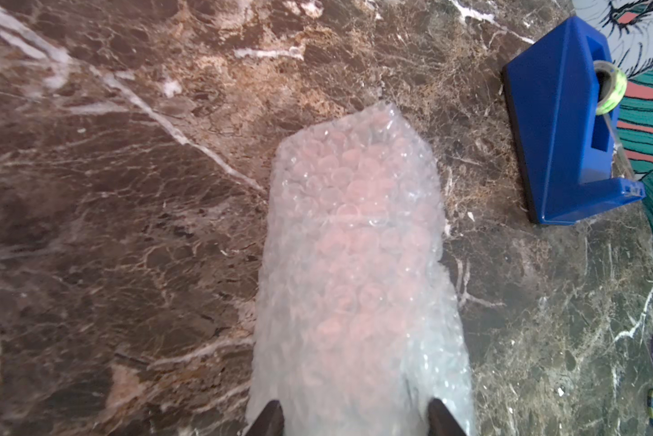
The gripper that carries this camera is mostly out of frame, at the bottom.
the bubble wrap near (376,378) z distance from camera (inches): 4
